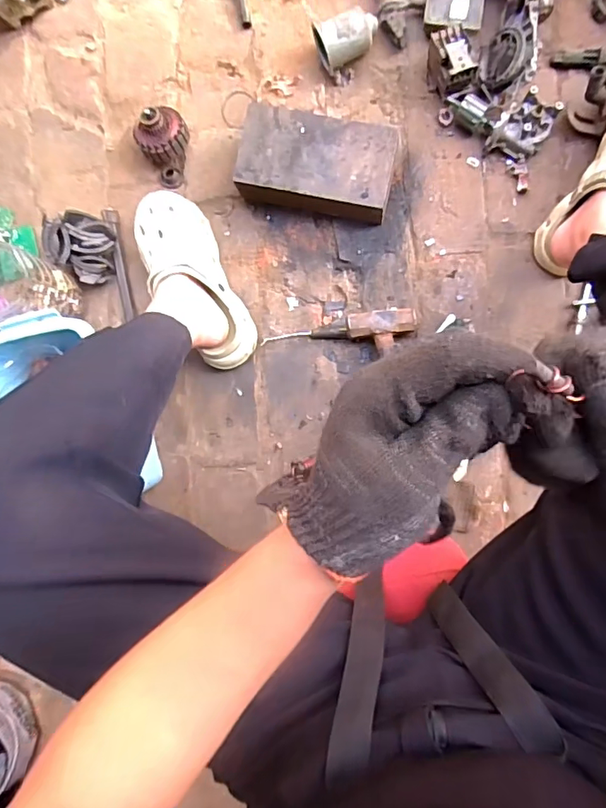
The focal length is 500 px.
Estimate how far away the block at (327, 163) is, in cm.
73.3
